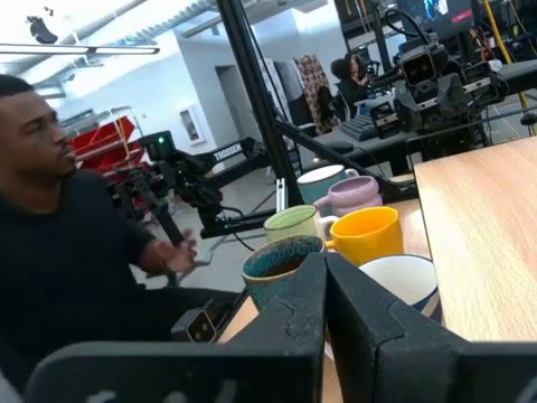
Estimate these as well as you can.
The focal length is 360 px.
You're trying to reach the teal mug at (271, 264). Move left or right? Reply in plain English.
The side of the gripper that the teal mug at (271, 264) is on is the left.
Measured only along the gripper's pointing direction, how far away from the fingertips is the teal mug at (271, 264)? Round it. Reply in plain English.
To be level with the teal mug at (271, 264), the gripper must still advance 30 cm.
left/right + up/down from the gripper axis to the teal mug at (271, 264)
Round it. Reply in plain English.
The sideways and vertical offset from the gripper's axis to the teal mug at (271, 264) is 4 cm left and 17 cm down.
